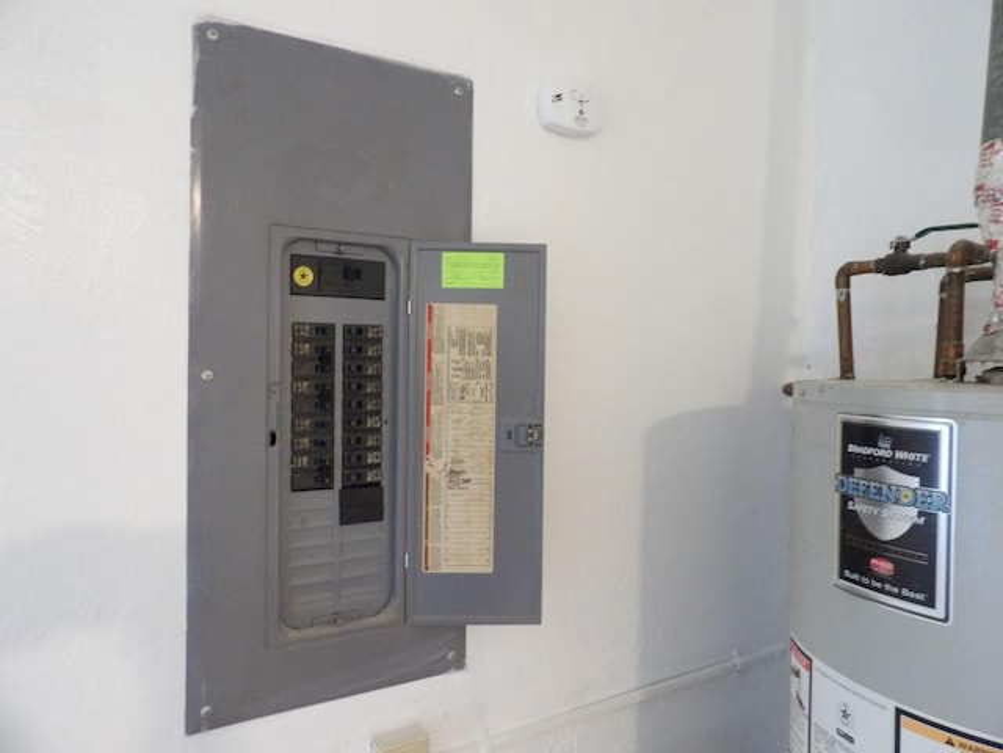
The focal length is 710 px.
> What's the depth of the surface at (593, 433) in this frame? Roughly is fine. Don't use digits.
One thousand one hundred sixty millimetres.
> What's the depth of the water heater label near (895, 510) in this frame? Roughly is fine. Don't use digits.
Seven hundred eighty-two millimetres.
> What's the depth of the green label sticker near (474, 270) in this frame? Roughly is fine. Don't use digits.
One thousand ten millimetres.
